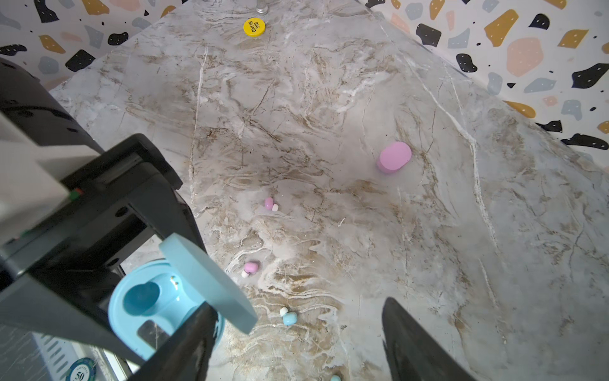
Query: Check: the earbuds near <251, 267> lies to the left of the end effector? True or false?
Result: true
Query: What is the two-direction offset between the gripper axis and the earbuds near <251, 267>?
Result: left 0.073 meters / down 0.164 meters
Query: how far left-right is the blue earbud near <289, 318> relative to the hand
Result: left 0.013 meters
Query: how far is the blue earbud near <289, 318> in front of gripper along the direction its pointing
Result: 0.134 meters
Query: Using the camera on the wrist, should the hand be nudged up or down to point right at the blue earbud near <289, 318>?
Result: down
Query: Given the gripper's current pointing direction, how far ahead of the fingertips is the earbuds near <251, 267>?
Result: 0.183 meters
